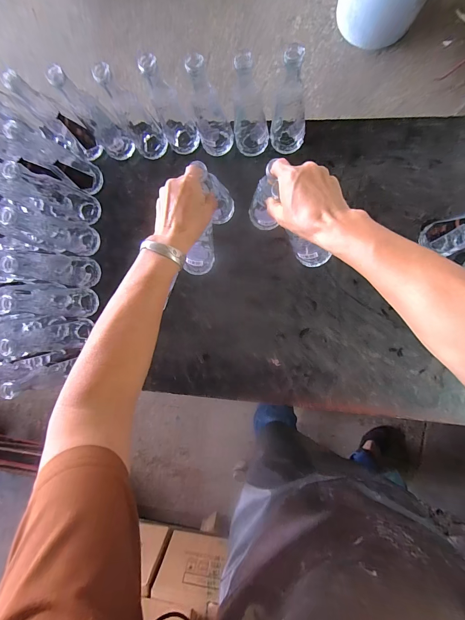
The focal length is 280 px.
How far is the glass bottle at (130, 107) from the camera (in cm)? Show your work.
Endpoints: (100, 62), (160, 158)
Actual span ≈ 21.3 cm
Span in pixels = √((160 - 100)² + (158 - 62)²) = 113 px
Distance = focal length · actual span / span in pixels = 280 · 21.3 / 113 = 52.8 cm
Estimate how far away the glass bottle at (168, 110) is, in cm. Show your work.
Endpoints: (145, 54), (191, 154)
Actual span ≈ 20.2 cm
Span in pixels = √((191 - 145)² + (154 - 54)²) = 110 px
Distance = focal length · actual span / span in pixels = 280 · 20.2 / 110 = 51.4 cm
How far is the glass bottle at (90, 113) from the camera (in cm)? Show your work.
Endpoints: (51, 66), (128, 158)
Actual span ≈ 22.9 cm
Span in pixels = √((128 - 51)² + (158 - 66)²) = 120 px
Distance = focal length · actual span / span in pixels = 280 · 22.9 / 120 = 53.4 cm
